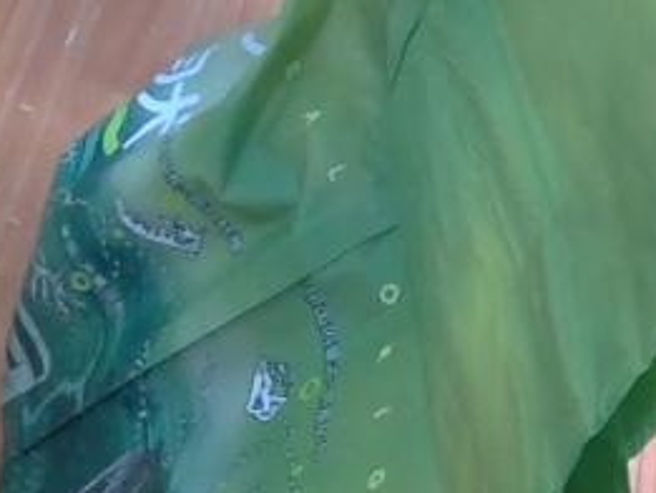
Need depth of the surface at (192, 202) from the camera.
~0.233 m
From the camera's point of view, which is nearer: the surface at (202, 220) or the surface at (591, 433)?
the surface at (591, 433)
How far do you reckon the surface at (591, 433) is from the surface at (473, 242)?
~0.030 m
